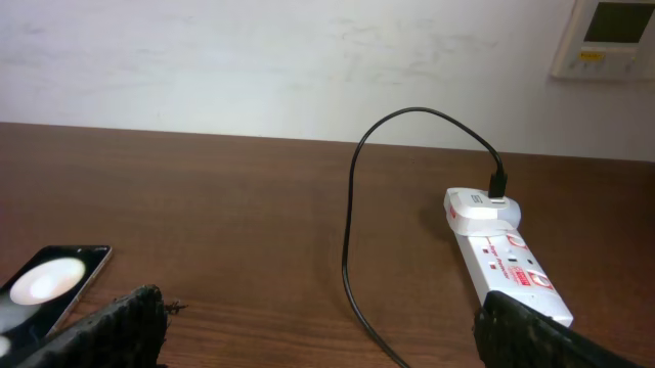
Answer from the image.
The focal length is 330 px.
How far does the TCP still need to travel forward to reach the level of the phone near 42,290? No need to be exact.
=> 16 centimeters
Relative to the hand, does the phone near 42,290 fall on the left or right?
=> left
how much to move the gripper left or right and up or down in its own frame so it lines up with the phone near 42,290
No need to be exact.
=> left 25 centimeters; down 14 centimeters
